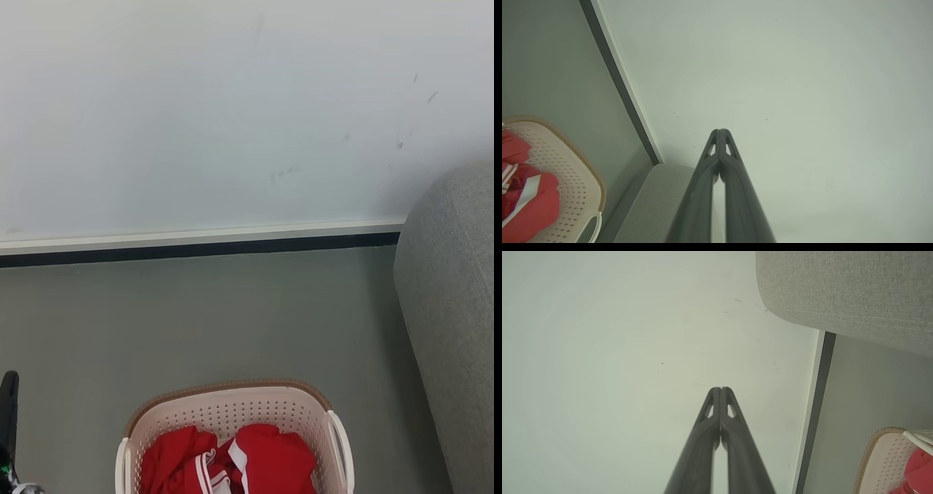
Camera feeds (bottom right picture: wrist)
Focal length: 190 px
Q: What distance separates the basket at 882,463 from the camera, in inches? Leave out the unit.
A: 14.5
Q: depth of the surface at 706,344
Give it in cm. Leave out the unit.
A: 62.6
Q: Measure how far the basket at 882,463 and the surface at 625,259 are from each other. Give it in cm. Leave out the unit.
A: 79.3
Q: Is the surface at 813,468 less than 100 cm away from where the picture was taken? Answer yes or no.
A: Yes.
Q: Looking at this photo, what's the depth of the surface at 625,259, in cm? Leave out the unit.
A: 53.0
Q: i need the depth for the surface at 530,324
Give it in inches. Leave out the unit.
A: 22.1
